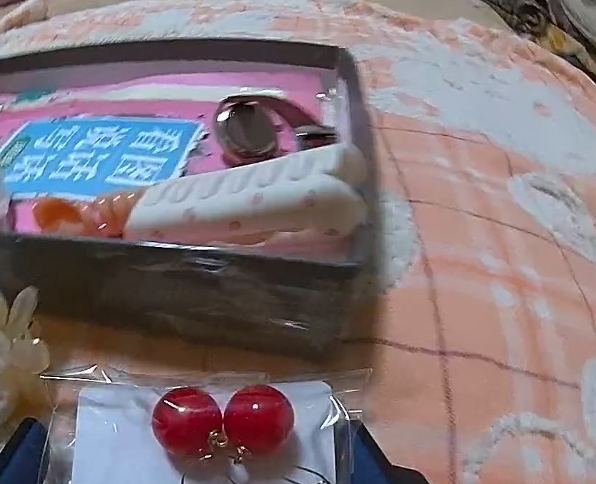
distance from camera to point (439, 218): 0.19 m
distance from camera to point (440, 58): 0.44 m
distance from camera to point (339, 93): 0.27 m
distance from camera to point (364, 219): 0.12 m
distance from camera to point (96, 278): 0.12 m
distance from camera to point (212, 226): 0.13 m
